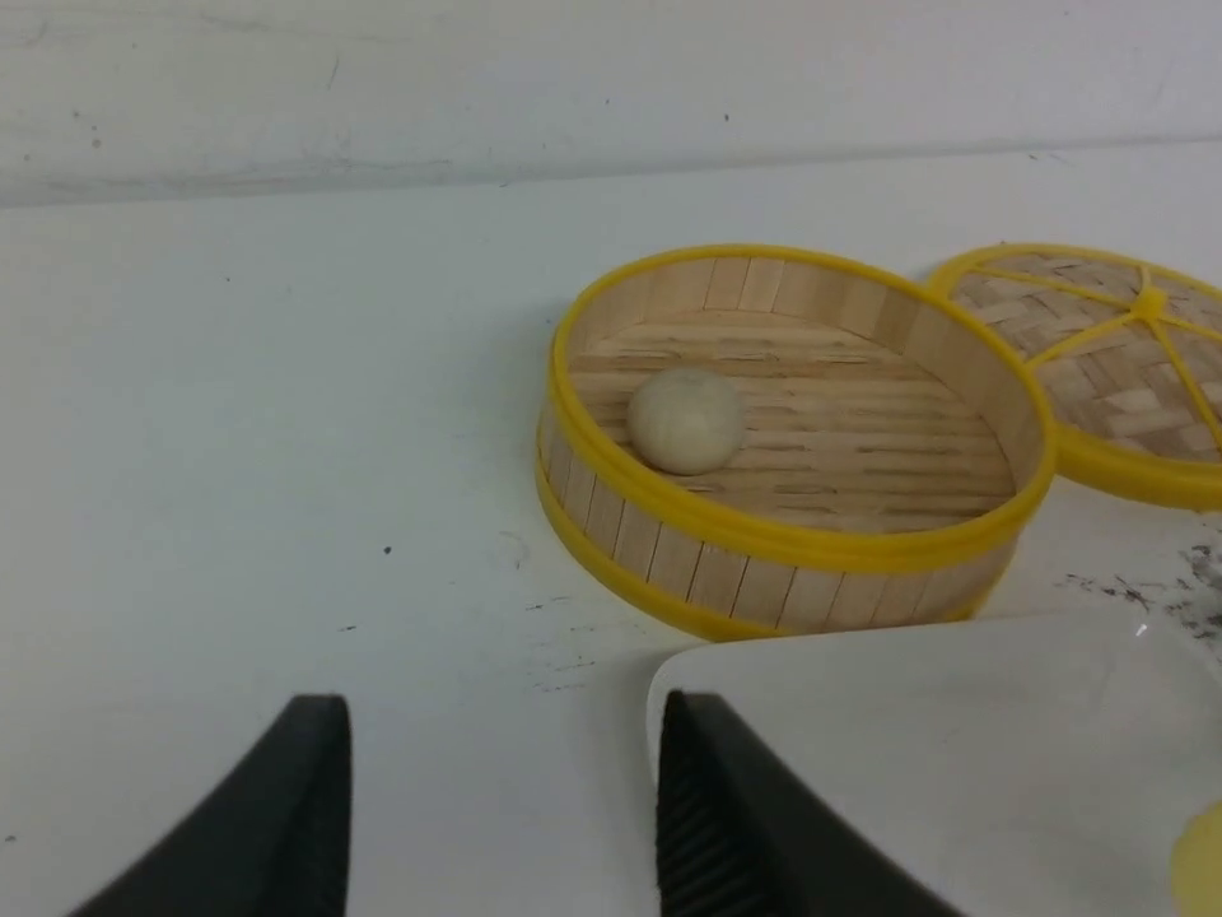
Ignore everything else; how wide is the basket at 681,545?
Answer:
Roughly 22.4 centimetres.
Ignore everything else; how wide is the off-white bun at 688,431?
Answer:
Roughly 5.1 centimetres.
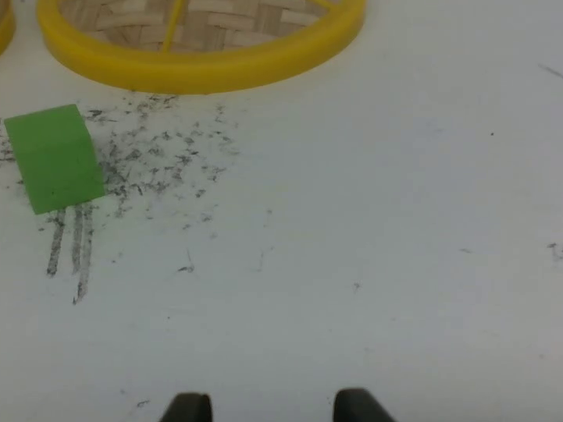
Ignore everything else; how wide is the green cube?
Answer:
Roughly 3.5 centimetres.
